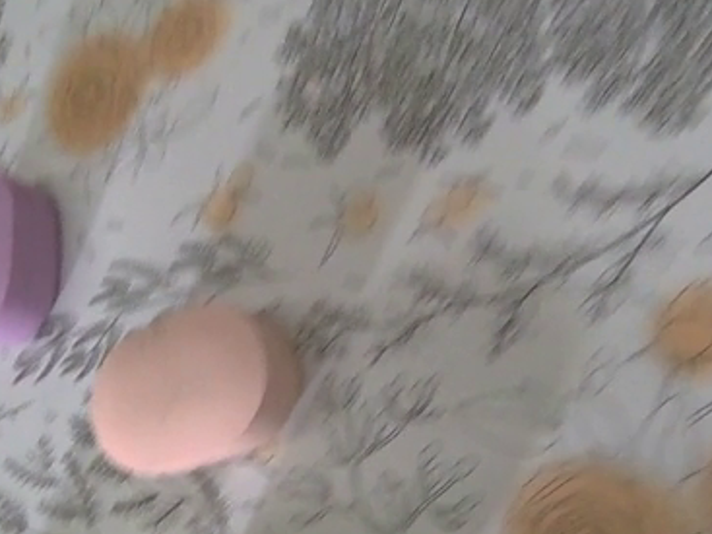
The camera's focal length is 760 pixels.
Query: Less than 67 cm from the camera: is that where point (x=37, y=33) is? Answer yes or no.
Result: yes
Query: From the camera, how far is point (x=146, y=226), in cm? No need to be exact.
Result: That's 25 cm.
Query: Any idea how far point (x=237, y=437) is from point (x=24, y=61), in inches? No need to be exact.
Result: Somewhere around 7 in.
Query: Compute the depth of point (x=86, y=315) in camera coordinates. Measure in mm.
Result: Maybe 251 mm.
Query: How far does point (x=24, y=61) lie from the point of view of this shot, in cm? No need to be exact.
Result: Its depth is about 29 cm.
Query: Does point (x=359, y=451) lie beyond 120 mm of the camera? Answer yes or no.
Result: yes
